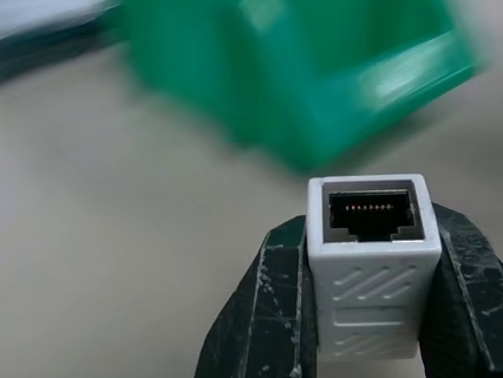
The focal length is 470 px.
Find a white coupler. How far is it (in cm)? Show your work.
Position in the image: (370, 264)
Edge pixels: (311, 269), (437, 265)
Size in pixels = sqrt((437 - 311)**2 + (269 - 265)**2) = 126 px
Actual size ~ 2.0 cm
Distance from the camera = focal length * actual size / size in pixels = 470 * 2.0 / 126 = 7.5 cm
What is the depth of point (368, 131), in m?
0.190
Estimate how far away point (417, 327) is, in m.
0.083
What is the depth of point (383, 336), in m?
0.085
